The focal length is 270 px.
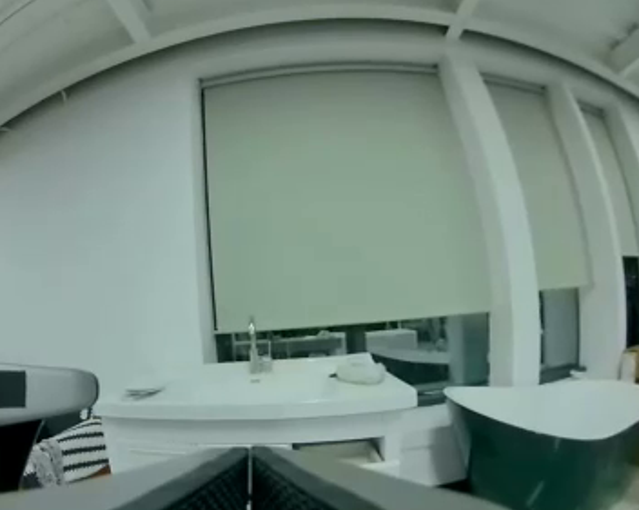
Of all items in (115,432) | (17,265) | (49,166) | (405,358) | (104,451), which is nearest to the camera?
(115,432)

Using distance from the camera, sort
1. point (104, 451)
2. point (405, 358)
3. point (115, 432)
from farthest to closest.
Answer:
point (405, 358) → point (104, 451) → point (115, 432)

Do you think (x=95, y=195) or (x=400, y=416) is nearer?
(x=400, y=416)

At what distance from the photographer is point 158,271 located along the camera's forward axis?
1.154 m

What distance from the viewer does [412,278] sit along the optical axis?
1467 millimetres

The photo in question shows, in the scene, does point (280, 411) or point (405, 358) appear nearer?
point (280, 411)

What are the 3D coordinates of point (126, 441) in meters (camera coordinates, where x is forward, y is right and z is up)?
(0.592, -0.597, -0.586)

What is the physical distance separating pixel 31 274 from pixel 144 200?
0.868m

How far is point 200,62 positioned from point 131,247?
1.198m

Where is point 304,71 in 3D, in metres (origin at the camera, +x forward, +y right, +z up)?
(1.647, -0.052, 1.167)

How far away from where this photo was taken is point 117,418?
605mm

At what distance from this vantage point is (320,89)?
1635 mm

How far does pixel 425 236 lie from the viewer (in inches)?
59.73

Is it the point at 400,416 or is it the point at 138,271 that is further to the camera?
the point at 138,271

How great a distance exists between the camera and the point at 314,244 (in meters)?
1.444

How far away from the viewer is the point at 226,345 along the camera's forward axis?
141.5cm

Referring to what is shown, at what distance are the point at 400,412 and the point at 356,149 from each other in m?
1.343

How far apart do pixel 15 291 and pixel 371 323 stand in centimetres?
212.6

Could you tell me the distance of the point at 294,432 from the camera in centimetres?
67.7

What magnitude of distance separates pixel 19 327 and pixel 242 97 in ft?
6.515

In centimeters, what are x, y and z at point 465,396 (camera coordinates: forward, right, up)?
(112.5, 70.0, -61.0)

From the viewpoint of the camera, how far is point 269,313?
1.354 metres

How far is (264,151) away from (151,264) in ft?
2.862
